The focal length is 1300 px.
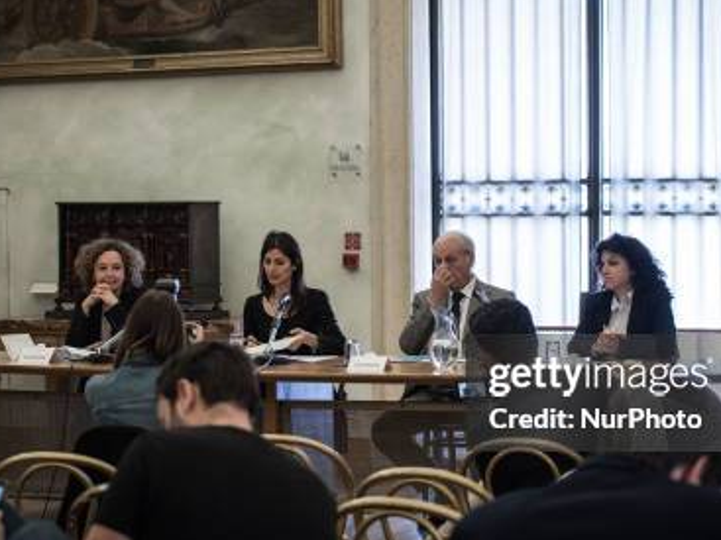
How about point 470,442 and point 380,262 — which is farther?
point 380,262

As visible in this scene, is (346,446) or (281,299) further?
(281,299)

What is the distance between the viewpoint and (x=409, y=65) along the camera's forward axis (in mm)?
9122

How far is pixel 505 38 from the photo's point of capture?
9473 mm

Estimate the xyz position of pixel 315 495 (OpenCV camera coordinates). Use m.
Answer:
(-0.10, 0.48, 2.75)

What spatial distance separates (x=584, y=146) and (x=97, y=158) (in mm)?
3587

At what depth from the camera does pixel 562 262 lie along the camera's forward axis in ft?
31.1

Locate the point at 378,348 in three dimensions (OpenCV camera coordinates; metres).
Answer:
(0.12, 0.55, 9.11)

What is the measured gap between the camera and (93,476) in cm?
441

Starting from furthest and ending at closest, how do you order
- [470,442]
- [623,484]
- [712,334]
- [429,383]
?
1. [712,334]
2. [429,383]
3. [470,442]
4. [623,484]

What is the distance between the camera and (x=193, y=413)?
9.48 feet

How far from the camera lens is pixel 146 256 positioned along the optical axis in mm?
9223

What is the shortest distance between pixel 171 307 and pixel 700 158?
5.72 meters

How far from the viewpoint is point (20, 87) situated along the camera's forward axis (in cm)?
976

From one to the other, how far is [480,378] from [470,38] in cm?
508

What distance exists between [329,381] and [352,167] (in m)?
3.47

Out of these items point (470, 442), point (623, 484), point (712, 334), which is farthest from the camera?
point (712, 334)

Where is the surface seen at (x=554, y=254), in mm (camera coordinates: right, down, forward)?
(1421, -115, 9471)

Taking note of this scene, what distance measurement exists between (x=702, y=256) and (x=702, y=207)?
35 cm

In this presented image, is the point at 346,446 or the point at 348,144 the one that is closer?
the point at 346,446

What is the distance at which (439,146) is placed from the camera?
31.5 feet

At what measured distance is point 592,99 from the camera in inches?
368

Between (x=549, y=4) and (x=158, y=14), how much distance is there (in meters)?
2.85
